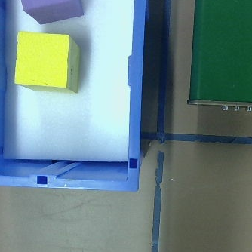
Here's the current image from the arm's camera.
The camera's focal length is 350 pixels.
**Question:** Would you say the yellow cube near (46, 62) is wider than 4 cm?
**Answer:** yes

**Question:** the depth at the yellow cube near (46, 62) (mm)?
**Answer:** 396

